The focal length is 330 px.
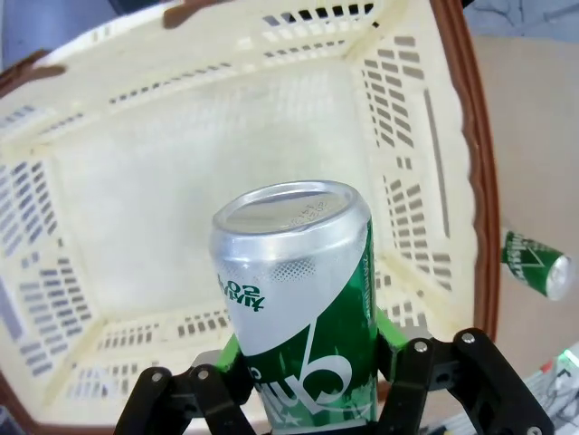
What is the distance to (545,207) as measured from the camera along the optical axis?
394mm

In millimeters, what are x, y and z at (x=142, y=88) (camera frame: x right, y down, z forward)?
(-136, -129, 249)

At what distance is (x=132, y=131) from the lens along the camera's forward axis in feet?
1.038

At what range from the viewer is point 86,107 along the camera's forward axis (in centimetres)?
23.8

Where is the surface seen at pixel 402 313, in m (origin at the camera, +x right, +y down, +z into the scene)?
(0.091, 0.068, 0.266)

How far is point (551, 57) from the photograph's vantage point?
0.342 metres

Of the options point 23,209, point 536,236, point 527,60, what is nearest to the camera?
point 23,209

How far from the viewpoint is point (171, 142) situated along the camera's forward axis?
325 millimetres

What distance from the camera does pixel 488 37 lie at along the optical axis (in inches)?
12.98

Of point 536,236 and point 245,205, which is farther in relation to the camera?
point 536,236

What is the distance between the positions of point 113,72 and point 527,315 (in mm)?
624

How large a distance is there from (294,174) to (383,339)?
25.6cm

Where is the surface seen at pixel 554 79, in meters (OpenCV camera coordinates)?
(0.399, -0.238, 0.350)

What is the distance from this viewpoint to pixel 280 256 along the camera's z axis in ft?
0.298

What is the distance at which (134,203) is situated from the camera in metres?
0.336

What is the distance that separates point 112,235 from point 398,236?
32.0 centimetres

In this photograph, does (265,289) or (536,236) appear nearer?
(265,289)

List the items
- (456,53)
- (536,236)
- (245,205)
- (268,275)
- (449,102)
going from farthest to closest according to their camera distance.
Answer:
(536,236) → (449,102) → (456,53) → (245,205) → (268,275)

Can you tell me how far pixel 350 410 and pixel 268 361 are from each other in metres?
0.042

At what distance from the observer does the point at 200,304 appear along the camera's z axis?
372mm

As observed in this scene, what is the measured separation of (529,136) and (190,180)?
1.485 feet

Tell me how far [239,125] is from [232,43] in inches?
4.96

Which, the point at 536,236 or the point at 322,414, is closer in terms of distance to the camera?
the point at 322,414
